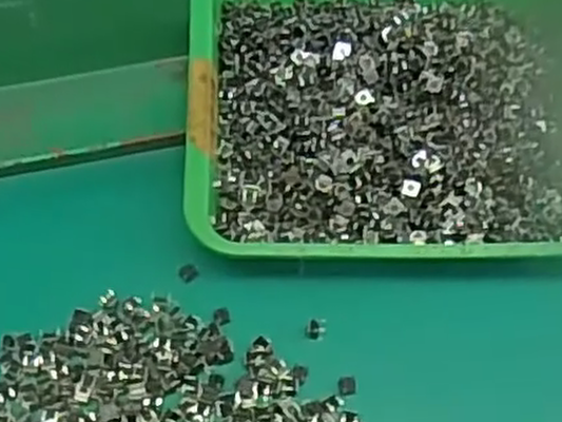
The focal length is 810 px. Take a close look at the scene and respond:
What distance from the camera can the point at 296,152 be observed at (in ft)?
1.178

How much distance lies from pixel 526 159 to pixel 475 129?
0.085ft

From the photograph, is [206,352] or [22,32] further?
[22,32]

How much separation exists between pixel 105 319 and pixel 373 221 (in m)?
0.119

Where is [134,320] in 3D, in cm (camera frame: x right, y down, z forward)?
(-6.0, 4.4, 32.3)

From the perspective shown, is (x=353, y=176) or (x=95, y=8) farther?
(x=95, y=8)

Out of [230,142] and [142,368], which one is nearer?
[142,368]

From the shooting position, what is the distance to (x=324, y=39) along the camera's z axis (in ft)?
1.288

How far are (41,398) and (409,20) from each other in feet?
0.804

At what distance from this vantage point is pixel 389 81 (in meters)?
0.382

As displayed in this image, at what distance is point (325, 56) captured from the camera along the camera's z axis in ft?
1.264

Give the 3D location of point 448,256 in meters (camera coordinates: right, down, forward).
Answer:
(0.068, 0.019, 0.331)

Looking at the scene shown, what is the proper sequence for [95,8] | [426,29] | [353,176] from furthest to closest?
[95,8] > [426,29] > [353,176]

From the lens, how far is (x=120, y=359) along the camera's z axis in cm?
31.2

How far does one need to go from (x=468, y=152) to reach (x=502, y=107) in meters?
0.030

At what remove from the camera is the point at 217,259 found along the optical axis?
0.337 meters

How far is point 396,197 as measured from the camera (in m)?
0.350

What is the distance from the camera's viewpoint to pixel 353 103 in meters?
0.369

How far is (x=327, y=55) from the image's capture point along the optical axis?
1.268ft

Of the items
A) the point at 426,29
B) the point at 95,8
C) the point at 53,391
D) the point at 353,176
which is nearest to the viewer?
the point at 53,391

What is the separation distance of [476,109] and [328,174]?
0.258 ft

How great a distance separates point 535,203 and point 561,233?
1.7 cm

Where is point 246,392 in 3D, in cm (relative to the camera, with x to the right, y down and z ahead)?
(-1.3, 7.0, 30.6)
